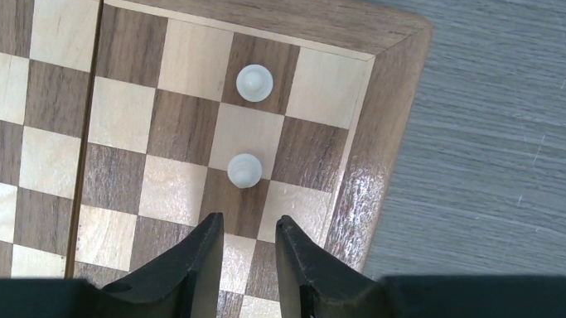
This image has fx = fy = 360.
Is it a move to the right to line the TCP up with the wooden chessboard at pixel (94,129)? No.
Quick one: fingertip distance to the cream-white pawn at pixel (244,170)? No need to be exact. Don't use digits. Thirty millimetres.
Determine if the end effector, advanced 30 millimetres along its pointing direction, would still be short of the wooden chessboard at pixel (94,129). Yes.
